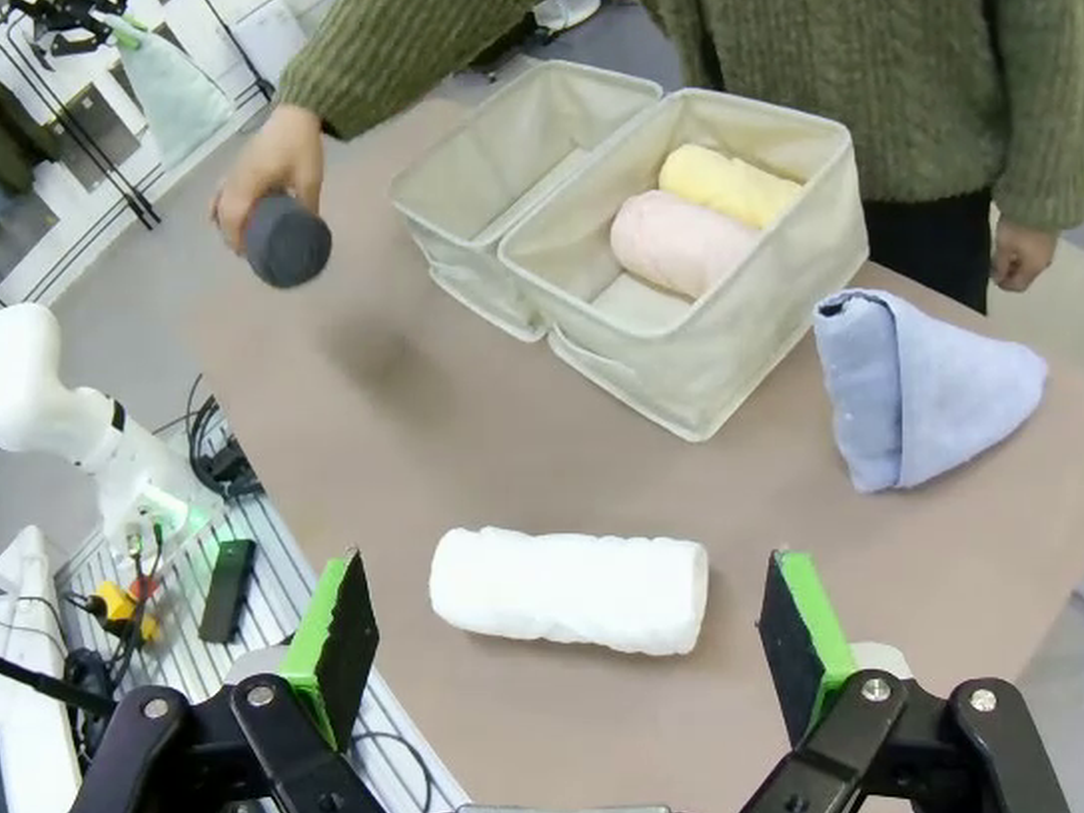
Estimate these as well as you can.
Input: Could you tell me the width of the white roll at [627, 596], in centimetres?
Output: 8.2 centimetres wide.
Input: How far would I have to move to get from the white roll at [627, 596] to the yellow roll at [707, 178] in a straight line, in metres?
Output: Straight line: 0.419 metres.
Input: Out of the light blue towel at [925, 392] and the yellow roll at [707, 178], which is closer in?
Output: Going with the light blue towel.
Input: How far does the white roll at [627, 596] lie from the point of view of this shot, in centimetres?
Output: Maybe 47.4 centimetres.
